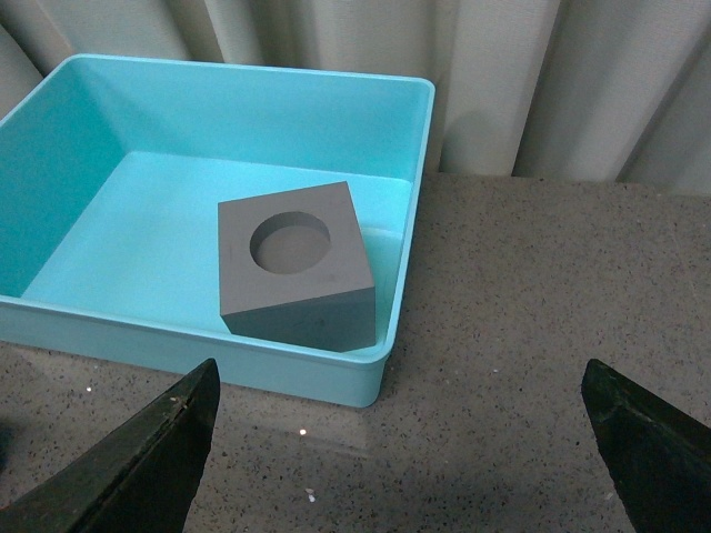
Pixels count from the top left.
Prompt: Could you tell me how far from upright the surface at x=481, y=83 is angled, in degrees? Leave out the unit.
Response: 3

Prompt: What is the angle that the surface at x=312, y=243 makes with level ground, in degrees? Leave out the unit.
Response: 3

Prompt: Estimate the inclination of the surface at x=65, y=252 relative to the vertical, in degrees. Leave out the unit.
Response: 88

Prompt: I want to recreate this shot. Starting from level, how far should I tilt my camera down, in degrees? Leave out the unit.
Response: 54

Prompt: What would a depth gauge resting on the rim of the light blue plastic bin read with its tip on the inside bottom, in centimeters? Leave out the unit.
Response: 10

